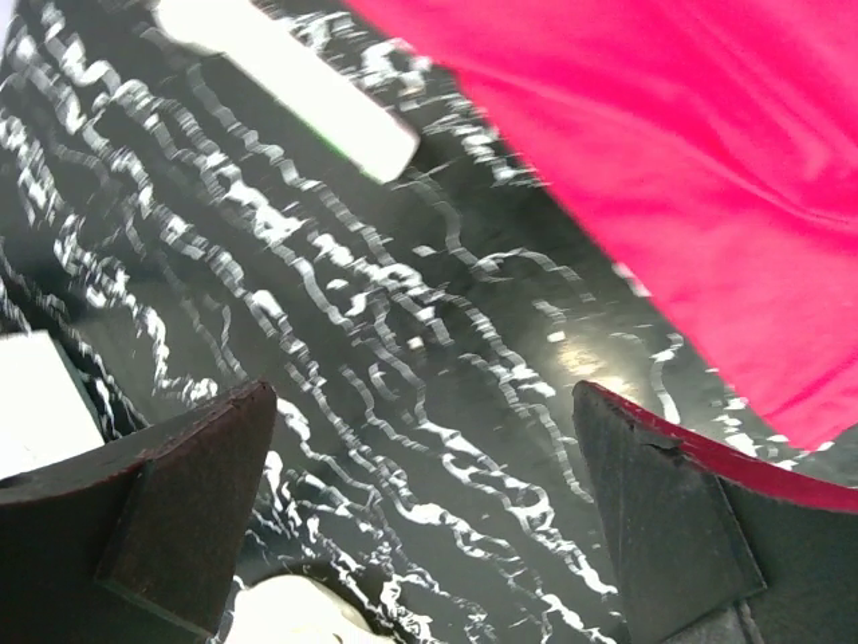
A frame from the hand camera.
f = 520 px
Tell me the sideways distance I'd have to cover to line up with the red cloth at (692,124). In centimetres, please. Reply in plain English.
Roughly 12.4 centimeters right for the red cloth at (692,124).
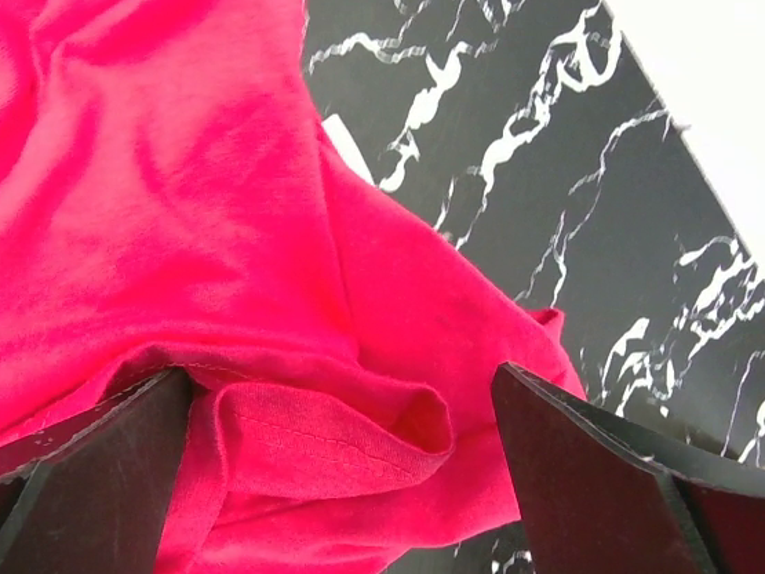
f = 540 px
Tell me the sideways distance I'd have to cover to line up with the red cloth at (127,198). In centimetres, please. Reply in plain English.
Roughly 5.1 centimeters left for the red cloth at (127,198).
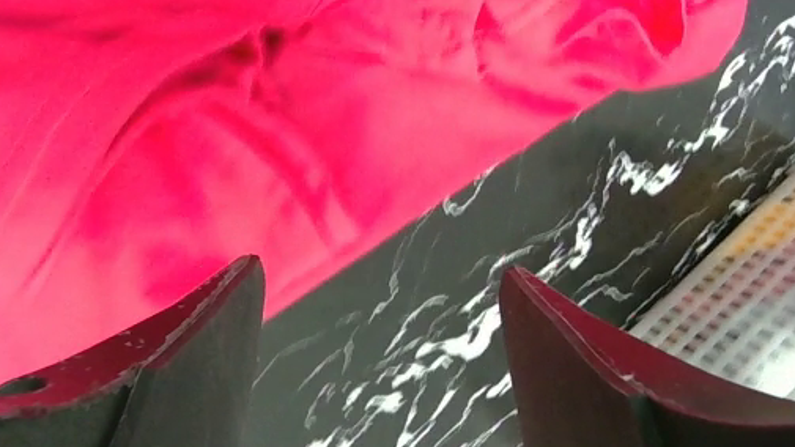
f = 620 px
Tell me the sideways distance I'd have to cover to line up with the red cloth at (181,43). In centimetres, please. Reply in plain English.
Roughly 6.0 centimeters left for the red cloth at (181,43).
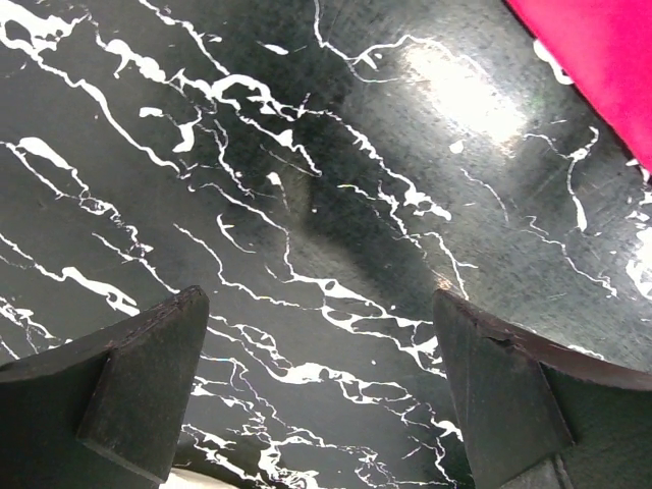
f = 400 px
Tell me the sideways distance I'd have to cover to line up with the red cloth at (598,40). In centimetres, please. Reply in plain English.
Roughly 11.5 centimeters right for the red cloth at (598,40).
